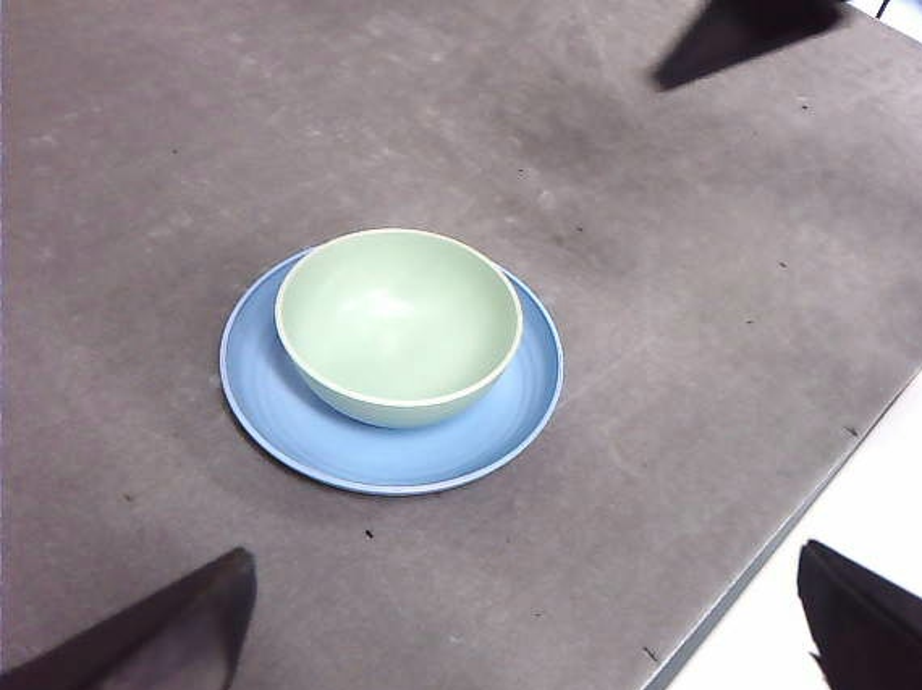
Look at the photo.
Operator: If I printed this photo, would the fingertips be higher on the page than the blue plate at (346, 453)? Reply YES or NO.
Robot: NO.
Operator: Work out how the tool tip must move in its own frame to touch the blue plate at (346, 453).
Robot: Shift 104 mm to the left, 107 mm down and 268 mm forward.
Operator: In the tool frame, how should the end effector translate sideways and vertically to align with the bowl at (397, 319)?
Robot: Aligning the claw with the bowl at (397, 319) in the gripper's own frame takes 85 mm to the left and 51 mm down.
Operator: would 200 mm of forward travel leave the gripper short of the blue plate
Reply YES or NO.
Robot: YES
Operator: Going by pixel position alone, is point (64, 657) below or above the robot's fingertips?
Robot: In the photo, point (64, 657) is below the robot's fingertips.
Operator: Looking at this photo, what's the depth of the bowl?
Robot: Close to 466 mm.
